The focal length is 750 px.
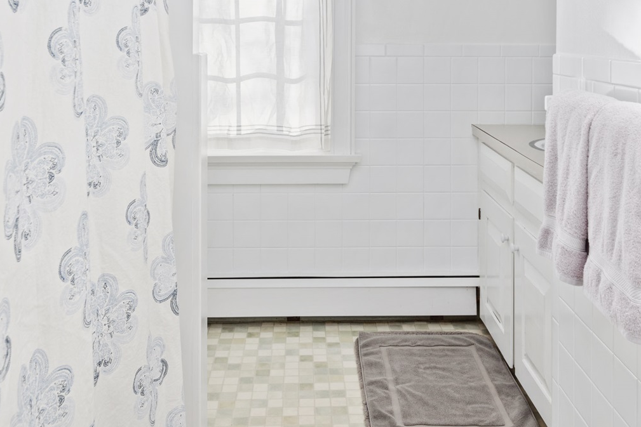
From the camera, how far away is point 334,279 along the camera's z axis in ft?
11.7

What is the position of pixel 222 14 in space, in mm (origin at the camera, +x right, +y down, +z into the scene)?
(-436, -883, 3326)

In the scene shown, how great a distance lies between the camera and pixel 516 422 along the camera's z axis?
247 cm

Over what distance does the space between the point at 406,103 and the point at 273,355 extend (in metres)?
1.29

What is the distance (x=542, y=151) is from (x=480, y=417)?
0.92 meters

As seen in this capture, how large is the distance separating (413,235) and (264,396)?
1.17m

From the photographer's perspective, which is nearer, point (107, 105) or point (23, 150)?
point (23, 150)

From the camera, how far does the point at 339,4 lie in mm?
3348

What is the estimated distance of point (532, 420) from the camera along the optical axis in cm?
248

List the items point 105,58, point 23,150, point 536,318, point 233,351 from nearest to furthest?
point 23,150 → point 105,58 → point 536,318 → point 233,351

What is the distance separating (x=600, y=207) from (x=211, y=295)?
2441 millimetres

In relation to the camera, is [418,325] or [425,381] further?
[418,325]

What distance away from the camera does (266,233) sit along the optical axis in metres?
3.52

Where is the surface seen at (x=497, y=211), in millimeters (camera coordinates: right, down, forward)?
(716, -8, 3044)

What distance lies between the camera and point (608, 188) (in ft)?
4.21

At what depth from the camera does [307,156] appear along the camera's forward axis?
3415 mm

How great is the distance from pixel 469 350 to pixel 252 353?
91cm

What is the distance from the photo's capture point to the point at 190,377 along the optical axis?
5.08 ft

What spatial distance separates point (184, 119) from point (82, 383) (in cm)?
63

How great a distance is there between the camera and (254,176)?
3.45 metres

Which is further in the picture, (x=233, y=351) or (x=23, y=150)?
(x=233, y=351)

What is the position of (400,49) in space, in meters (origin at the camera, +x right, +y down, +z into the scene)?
(0.36, -0.75, 3.42)

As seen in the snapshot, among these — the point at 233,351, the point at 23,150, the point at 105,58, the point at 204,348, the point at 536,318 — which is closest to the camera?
the point at 23,150
